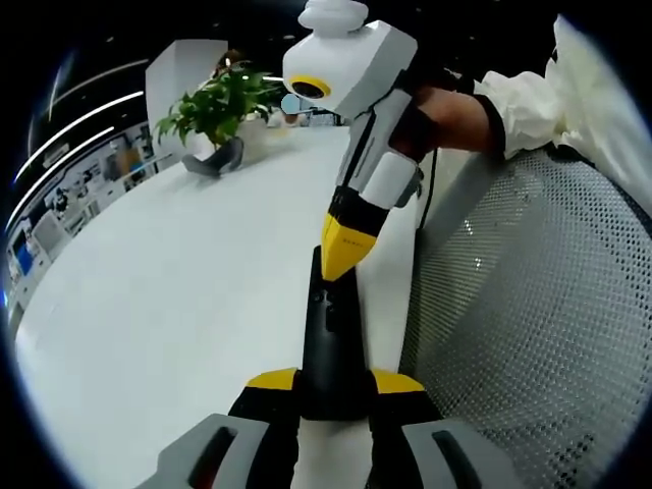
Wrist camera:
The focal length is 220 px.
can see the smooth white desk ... Yes.
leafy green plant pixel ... (219, 107)
